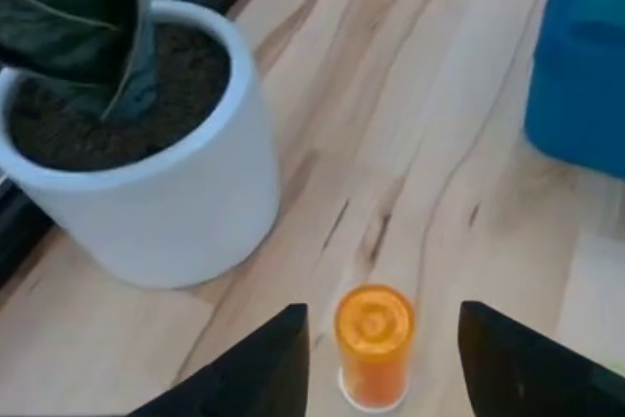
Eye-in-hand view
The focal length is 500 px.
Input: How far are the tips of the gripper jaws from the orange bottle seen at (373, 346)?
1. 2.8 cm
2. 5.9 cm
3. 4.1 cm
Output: 1.
